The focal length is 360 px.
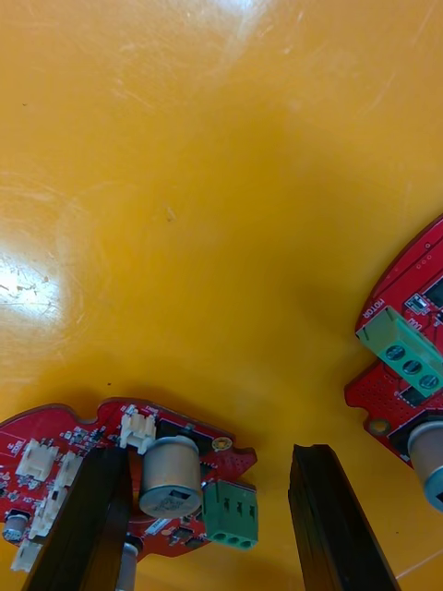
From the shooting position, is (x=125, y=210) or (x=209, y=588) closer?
(x=125, y=210)

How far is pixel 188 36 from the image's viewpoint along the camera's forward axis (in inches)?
2.76

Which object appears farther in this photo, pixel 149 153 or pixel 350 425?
pixel 350 425

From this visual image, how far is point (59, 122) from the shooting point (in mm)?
79

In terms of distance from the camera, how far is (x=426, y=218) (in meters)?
0.082

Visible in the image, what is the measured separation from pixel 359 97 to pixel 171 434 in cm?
9.5

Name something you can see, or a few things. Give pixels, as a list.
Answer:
- round red circuit board (136, 481)

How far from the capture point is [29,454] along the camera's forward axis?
0.098m

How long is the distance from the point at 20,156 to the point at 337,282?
81mm

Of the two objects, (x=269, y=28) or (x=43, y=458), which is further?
(x=43, y=458)

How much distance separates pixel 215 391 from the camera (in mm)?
108

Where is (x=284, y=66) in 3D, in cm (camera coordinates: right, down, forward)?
(1.4, -4.4, 7.1)

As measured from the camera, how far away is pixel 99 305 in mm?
98

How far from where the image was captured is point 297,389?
0.105m

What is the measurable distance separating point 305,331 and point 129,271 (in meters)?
0.049

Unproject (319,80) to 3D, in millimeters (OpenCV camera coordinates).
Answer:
(21, -41, 72)

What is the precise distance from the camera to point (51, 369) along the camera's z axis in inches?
4.29

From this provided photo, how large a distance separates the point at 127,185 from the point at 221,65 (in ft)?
0.105
